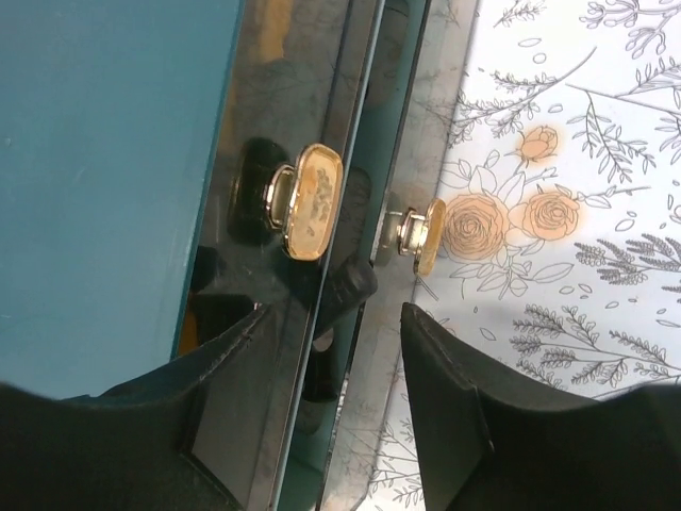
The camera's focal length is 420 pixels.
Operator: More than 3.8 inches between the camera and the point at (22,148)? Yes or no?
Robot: Yes
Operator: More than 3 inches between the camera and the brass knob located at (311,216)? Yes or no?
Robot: Yes
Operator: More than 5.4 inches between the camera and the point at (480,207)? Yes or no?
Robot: Yes
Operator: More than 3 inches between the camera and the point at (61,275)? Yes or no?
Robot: Yes
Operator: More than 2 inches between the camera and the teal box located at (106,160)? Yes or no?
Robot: Yes
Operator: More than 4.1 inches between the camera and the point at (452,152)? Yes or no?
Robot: Yes
